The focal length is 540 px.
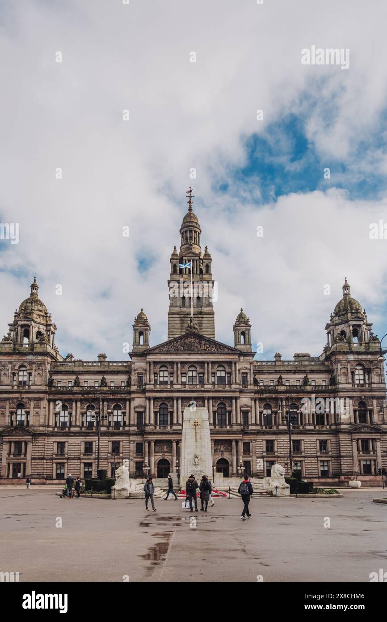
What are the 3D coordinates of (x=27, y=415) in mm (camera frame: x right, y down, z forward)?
(-23187, 14472, 75562)

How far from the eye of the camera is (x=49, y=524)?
21922 mm

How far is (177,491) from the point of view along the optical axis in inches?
1921

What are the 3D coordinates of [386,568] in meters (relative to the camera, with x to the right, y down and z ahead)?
(4.30, 5.71, 12.06)

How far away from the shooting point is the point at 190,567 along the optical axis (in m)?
12.2

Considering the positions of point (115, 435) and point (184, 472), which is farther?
point (115, 435)

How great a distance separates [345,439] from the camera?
74.5 meters

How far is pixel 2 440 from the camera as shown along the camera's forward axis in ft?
241

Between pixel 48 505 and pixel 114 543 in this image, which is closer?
pixel 114 543

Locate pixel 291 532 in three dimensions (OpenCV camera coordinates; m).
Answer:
(3.44, 7.75, 19.03)

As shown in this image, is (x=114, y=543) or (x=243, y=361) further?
(x=243, y=361)

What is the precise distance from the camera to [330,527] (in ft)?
67.4

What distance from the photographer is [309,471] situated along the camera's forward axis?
7462 centimetres

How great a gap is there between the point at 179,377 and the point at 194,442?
29323mm

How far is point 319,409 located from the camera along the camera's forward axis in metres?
77.4

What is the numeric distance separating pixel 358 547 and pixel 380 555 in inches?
55.0

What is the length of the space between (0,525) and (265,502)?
63.6 ft

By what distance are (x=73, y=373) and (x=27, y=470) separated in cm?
1490

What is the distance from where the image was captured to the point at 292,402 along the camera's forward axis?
78250 mm

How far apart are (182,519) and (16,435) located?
5573 centimetres

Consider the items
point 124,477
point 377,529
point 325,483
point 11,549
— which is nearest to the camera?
point 11,549

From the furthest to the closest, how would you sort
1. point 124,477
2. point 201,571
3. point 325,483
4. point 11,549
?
point 325,483
point 124,477
point 11,549
point 201,571
